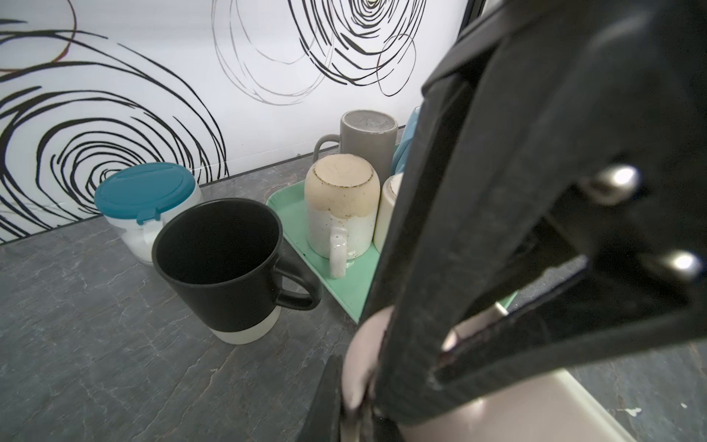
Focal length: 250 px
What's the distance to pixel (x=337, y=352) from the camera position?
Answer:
About 235 millimetres
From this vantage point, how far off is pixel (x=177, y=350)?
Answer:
About 225 millimetres
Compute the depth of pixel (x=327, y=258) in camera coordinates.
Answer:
About 308 millimetres
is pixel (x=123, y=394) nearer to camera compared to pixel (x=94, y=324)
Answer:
Yes
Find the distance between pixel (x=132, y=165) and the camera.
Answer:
About 359 millimetres
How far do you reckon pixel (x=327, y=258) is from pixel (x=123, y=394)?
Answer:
About 209 millimetres
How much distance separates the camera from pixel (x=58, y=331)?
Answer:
About 226 millimetres
